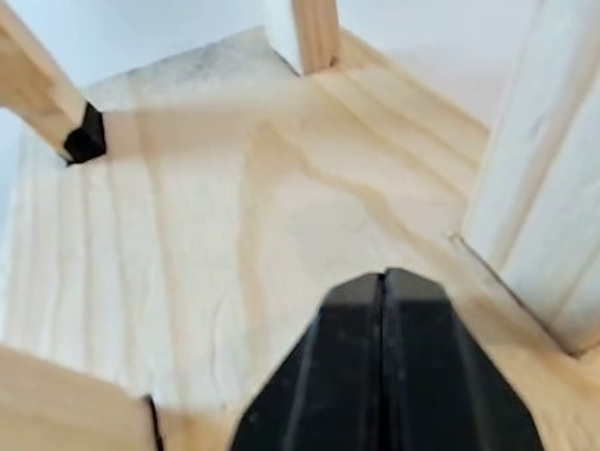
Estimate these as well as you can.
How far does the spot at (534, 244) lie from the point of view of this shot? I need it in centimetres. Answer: 8.7
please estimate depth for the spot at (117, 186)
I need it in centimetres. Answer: 16.3
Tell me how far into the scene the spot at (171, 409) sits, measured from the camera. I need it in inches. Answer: 3.7
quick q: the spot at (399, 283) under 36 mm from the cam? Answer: no
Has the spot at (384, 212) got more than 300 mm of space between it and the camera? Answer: no
